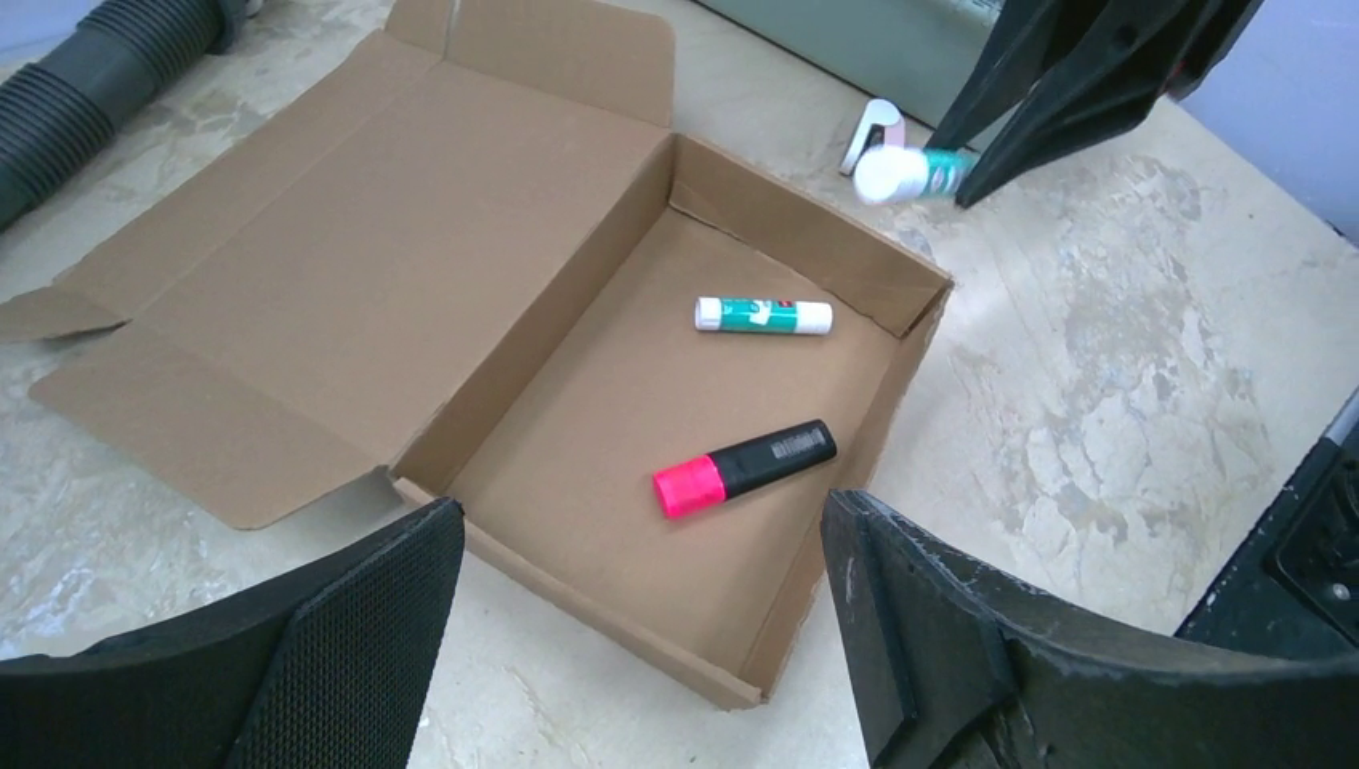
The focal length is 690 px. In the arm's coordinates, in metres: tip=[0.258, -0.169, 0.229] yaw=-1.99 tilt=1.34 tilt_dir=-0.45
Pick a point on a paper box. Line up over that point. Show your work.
Paper box: at (398, 295)
Going straight down, the gripper lands at: (614, 630)
Offset right in the image ~ -0.120 m
Offset up in the image ~ 0.160 m
Image right, in the arm's axes = (cos(yaw), sin(yaw)) = (cos(-1.99), sin(-1.99)) = (-0.407, -0.913)
Image up, in the arm's axes = (-sin(yaw), cos(yaw)) = (0.913, -0.407)
Move = offset right * image right + offset up * image up = -0.120 * (-0.407, -0.913) + 0.160 * (0.913, -0.407) = (0.195, 0.044) m
Target = tip + move = (0.258, -0.169) + (0.195, 0.044) = (0.453, -0.125) m
Distance to move = sqrt(0.195**2 + 0.044**2) = 0.200 m
Lined up before the move (within 0.02 m)? 0.200 >= 0.02, so no
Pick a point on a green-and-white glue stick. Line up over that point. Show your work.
Green-and-white glue stick: at (766, 316)
Going straight down, the gripper lands at: (614, 630)
Offset right in the image ~ 0.082 m
Offset up in the image ~ 0.188 m
Image right, in the arm's axes = (cos(yaw), sin(yaw)) = (cos(-1.99), sin(-1.99)) = (-0.407, -0.913)
Image up, in the arm's axes = (-sin(yaw), cos(yaw)) = (0.913, -0.407)
Move = offset right * image right + offset up * image up = 0.082 * (-0.407, -0.913) + 0.188 * (0.913, -0.407) = (0.138, -0.151) m
Target = tip + move = (0.258, -0.169) + (0.138, -0.151) = (0.396, -0.320) m
Distance to move = sqrt(0.138**2 + (-0.151)**2) = 0.205 m
Lined up before the move (within 0.02 m)? 0.205 >= 0.02, so no
